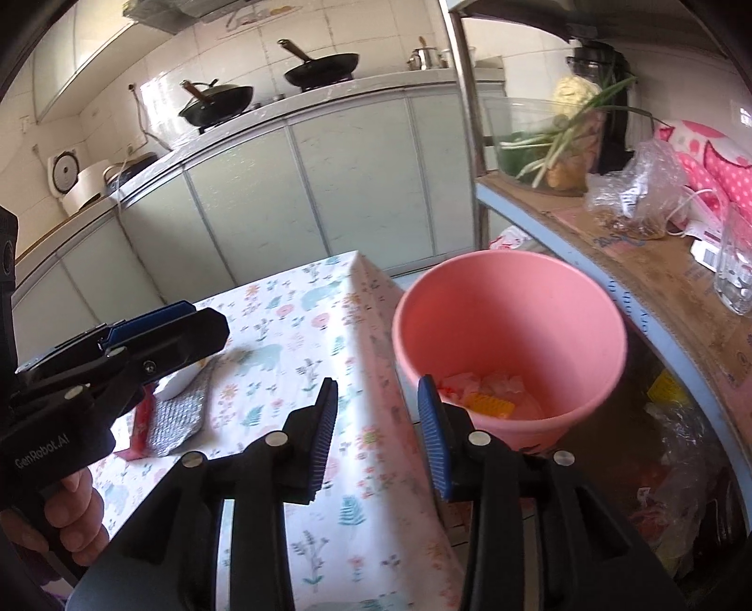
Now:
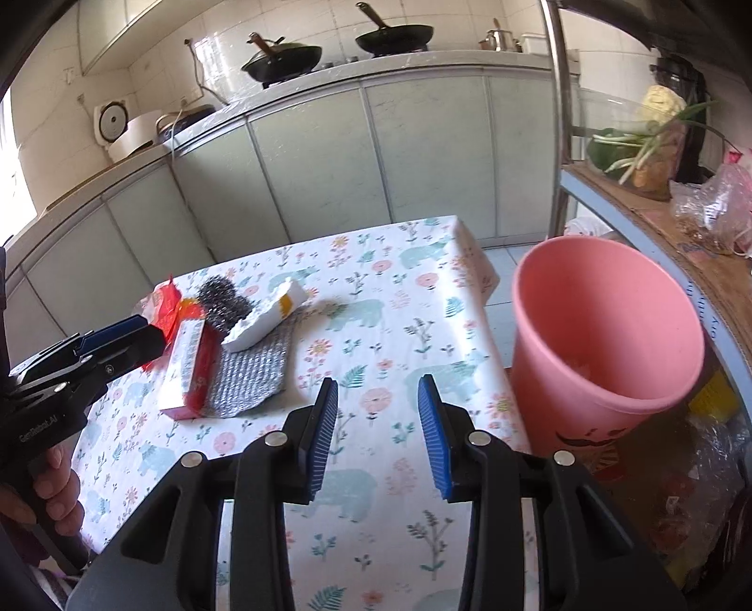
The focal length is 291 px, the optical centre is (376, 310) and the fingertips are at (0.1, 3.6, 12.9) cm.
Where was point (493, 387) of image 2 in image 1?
[362, 419]
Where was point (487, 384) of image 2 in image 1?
[358, 417]
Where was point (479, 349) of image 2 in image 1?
[353, 385]
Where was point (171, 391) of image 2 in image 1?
[122, 436]
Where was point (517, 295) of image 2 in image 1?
[397, 327]
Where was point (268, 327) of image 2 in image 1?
[190, 376]
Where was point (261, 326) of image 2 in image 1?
[184, 376]
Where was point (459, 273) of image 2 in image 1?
[348, 310]
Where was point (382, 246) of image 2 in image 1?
[287, 291]
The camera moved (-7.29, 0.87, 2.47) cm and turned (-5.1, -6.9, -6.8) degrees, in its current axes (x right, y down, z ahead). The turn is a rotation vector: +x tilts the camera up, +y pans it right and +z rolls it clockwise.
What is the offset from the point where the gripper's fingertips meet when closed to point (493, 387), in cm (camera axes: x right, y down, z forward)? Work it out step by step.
Same point in image 1: (362, 419)
Lens distortion: too large to triangulate
Depth by eye ≈ 18.1 cm
Right of the camera ≈ 7.9 cm
Down from the camera ≈ 5.2 cm
From the fingertips = (right, down, depth) - fingertips = (7.9, 5.2, 18.1) - (0.1, 3.6, 12.9) = (7.8, 1.6, 5.2) cm
Between the fingers? no
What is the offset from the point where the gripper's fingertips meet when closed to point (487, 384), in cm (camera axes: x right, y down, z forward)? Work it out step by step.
Same point in image 1: (358, 417)
Lens distortion: too large to triangulate
Depth by eye ≈ 18.4 cm
Right of the camera ≈ 7.6 cm
Down from the camera ≈ 5.1 cm
From the fingertips = (right, down, depth) - fingertips = (7.6, 5.1, 18.4) - (0.1, 3.6, 12.9) = (7.5, 1.5, 5.5) cm
Between the fingers? no
